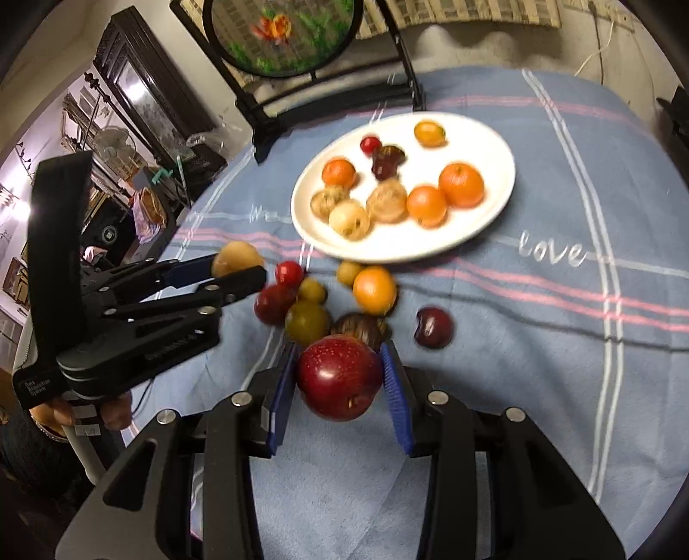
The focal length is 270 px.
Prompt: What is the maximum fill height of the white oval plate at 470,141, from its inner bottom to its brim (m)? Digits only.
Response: 0.030

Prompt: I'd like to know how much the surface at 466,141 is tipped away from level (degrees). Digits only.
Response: 31

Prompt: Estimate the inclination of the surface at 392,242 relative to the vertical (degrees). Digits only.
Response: 87

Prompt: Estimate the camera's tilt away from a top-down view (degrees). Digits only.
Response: 39

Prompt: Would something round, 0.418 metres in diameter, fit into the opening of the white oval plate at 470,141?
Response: No

